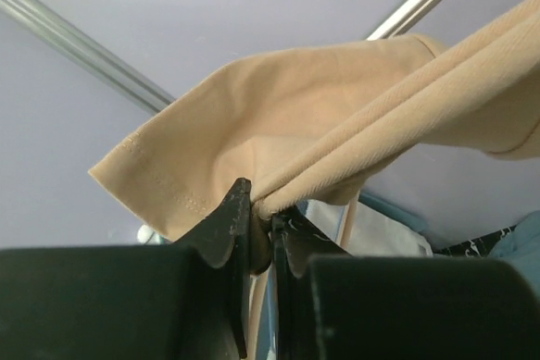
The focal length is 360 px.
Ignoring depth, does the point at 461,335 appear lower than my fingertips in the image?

yes

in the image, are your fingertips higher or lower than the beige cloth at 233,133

lower

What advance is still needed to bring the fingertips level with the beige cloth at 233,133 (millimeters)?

30 millimeters

